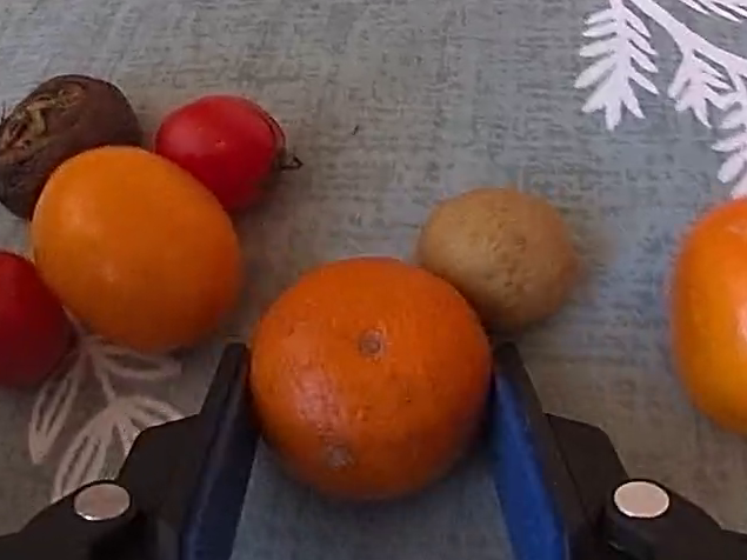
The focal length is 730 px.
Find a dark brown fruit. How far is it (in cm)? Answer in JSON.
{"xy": [68, 118], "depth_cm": 15.6}
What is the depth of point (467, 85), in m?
0.18
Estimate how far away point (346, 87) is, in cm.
18.0
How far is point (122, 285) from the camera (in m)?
0.12
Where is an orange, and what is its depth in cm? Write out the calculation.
Location: (369, 361)
Edges: (249, 378), (489, 378)
Size in pixels = 489 - 249 = 240 px
Physical size ≈ 3.7 cm
Depth = focal length · physical size / size in pixels = 730 · 3.7 / 240 = 11.3 cm
